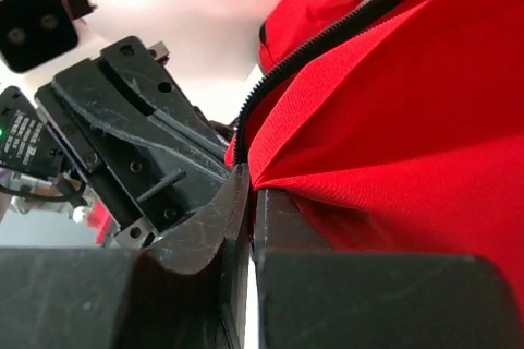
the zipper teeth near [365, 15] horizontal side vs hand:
right
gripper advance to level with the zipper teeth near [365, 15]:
1.5 in
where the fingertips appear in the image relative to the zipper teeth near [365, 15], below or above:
below
